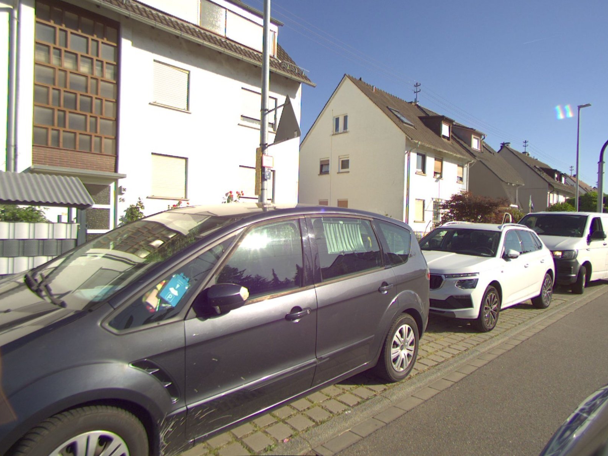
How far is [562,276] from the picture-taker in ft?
29.4

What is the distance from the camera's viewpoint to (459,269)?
5441 millimetres

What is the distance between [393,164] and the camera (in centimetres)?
2207

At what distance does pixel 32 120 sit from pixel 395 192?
57.9 ft

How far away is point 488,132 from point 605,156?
15294mm

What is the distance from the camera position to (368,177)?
76.3 ft

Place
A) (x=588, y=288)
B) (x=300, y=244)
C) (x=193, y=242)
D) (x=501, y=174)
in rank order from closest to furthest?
(x=193, y=242) < (x=300, y=244) < (x=588, y=288) < (x=501, y=174)

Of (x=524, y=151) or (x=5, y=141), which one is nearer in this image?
(x=5, y=141)

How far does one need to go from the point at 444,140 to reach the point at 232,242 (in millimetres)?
25082

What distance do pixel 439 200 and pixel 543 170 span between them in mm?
26446

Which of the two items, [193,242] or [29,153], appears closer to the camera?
[193,242]

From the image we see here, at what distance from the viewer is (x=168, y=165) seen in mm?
11647

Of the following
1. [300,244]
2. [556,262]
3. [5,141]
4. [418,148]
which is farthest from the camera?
[418,148]

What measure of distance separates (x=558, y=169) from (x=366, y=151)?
3565 centimetres

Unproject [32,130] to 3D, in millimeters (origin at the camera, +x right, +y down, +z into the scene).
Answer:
(-6802, -2341, 9061)

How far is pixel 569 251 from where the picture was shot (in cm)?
922

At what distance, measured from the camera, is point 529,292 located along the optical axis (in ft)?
21.7

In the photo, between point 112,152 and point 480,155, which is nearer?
point 112,152

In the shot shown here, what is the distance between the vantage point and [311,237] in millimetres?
2831

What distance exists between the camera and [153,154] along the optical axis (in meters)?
11.3

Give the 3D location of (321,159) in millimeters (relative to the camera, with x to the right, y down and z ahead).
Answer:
(1186, -4590, 26117)

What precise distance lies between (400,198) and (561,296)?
44.5ft

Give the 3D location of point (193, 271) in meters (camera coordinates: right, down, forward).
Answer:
(-1.17, 0.45, 3.92)
